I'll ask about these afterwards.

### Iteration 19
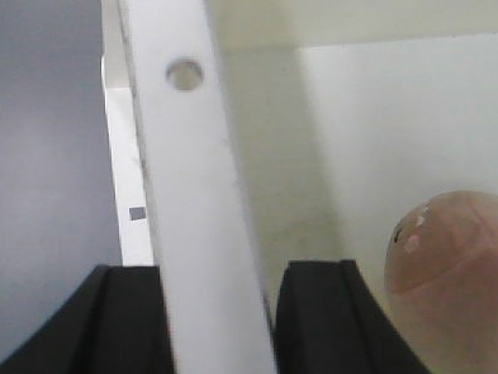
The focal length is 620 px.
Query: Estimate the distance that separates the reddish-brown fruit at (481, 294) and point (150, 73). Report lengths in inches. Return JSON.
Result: {"value_in": 7.6}
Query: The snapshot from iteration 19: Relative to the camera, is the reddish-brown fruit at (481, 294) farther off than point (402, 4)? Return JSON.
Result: {"value": false}
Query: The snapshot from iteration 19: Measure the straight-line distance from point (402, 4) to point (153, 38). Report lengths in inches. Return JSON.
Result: {"value_in": 10.4}

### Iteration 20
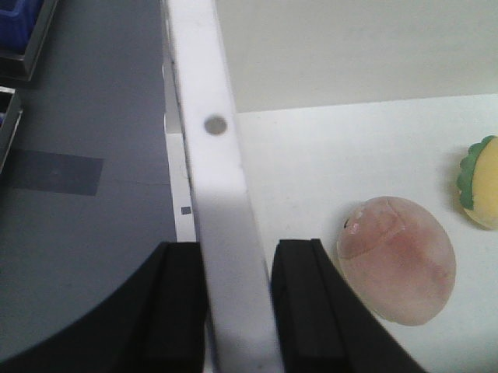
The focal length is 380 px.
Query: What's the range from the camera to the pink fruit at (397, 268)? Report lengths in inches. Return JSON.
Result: {"value_in": 10.2}
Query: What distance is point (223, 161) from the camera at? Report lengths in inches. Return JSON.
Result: {"value_in": 3.7}
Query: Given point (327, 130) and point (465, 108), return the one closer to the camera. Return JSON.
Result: {"value": "point (327, 130)"}
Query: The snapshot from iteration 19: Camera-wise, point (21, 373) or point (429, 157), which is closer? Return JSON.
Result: {"value": "point (21, 373)"}
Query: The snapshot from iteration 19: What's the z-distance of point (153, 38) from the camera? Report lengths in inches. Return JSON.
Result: {"value_in": 3.9}
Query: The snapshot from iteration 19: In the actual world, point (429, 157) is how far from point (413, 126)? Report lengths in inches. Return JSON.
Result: {"value_in": 0.8}
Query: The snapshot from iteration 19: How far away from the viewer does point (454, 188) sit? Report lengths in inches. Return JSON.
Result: {"value_in": 13.5}
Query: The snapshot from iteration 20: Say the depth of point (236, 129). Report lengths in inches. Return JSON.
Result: {"value_in": 3.9}
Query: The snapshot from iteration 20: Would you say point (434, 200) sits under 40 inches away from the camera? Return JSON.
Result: {"value": true}
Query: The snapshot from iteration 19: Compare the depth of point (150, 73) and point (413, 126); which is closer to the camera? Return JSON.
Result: {"value": "point (150, 73)"}
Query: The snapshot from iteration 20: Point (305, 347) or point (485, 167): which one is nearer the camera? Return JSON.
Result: {"value": "point (305, 347)"}
